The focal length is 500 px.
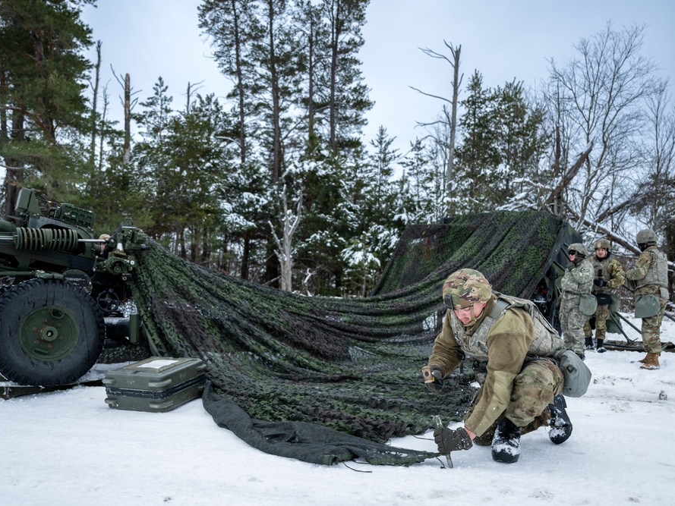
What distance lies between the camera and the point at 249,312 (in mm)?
4523

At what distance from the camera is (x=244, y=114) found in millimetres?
16982

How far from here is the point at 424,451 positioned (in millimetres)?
2646

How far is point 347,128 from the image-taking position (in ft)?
58.3

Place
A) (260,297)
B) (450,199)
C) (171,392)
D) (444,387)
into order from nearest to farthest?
(171,392)
(444,387)
(260,297)
(450,199)

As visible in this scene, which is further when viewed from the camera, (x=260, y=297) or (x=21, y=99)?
(x=21, y=99)

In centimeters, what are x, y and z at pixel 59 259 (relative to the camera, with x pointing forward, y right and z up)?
(401, -228, -6)

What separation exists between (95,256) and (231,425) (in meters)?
2.18

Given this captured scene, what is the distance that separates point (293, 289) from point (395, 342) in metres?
10.7

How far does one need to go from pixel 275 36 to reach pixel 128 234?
14.1 meters

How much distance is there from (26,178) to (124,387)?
884 centimetres

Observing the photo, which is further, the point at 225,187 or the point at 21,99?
the point at 225,187

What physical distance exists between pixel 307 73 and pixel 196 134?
4.85 meters

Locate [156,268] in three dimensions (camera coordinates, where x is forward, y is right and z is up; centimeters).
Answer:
(434, -160, -13)

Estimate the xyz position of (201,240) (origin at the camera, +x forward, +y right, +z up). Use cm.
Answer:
(1471, -405, 38)

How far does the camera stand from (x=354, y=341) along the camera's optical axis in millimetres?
5085

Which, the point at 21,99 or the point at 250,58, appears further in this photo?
the point at 250,58

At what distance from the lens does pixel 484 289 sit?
2.49 metres

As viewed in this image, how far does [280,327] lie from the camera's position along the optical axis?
15.0ft

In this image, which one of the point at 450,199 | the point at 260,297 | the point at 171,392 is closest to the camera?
the point at 171,392

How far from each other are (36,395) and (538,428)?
345cm

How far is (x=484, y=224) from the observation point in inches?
277

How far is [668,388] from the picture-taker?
455 cm
